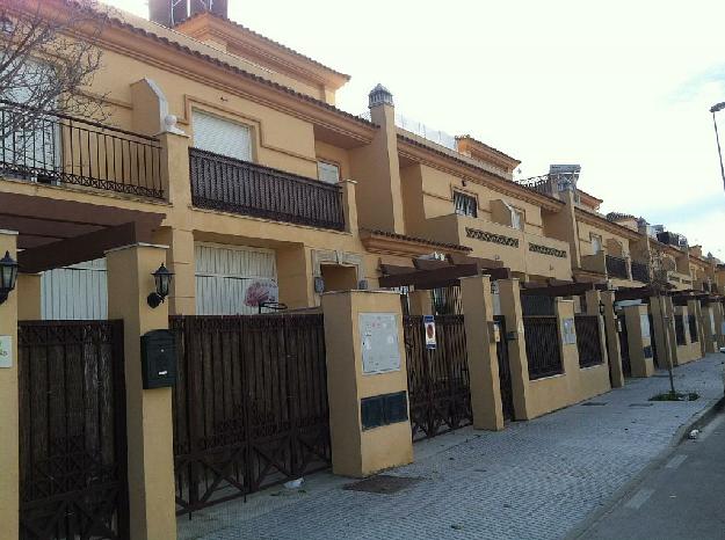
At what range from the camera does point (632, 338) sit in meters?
21.8

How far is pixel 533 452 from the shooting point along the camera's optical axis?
9.48 m

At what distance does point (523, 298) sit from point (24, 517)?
57.9 feet

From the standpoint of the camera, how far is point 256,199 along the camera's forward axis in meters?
11.9

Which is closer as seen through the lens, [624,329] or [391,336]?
[391,336]

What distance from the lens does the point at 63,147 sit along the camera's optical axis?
9352 millimetres

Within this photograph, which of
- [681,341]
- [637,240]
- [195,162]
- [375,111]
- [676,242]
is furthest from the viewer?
[676,242]

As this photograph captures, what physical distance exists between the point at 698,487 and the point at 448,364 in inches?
195

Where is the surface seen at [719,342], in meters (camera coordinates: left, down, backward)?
(-20.63, 4.19, -37.12)

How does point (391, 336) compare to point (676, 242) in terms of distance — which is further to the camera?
point (676, 242)

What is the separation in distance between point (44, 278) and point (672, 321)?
23.1 m

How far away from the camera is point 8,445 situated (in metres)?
4.75

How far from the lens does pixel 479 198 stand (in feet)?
68.4

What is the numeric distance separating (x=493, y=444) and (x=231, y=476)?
4.72 meters

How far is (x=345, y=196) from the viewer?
45.3 feet

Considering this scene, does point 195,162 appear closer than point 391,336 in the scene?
No

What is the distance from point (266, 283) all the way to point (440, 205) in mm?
7664

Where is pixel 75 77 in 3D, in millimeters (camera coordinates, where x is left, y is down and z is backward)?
(2884, -1944, -6473)

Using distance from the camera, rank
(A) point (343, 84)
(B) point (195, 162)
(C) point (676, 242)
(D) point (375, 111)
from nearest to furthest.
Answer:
(B) point (195, 162)
(D) point (375, 111)
(A) point (343, 84)
(C) point (676, 242)

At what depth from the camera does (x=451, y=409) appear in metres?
11.5

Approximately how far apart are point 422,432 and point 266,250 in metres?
4.70

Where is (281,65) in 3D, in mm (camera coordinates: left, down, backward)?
(2295, -5786, -18172)

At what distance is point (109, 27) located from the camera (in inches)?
405
